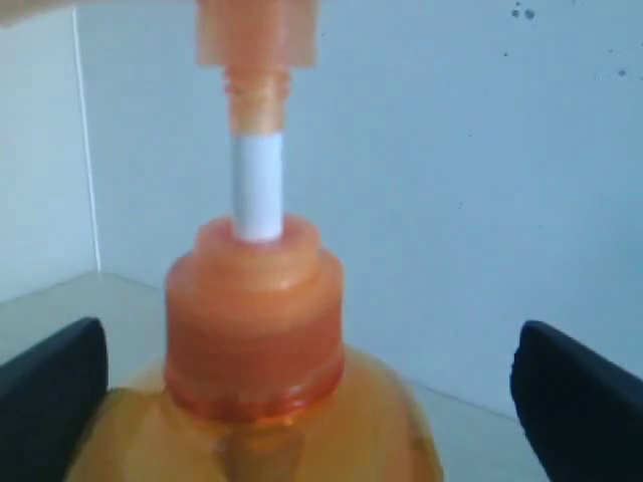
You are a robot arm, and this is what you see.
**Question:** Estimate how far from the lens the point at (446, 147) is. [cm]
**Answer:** Close to 38.0 centimetres.

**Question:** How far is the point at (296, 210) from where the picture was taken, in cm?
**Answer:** It's about 47.0 centimetres away.

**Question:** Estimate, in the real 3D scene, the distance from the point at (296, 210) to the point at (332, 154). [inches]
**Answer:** approx 2.7 inches

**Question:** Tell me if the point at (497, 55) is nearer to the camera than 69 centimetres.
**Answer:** yep

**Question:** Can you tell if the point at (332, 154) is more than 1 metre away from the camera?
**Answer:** nope

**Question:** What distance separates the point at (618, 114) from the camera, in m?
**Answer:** About 0.317 metres.

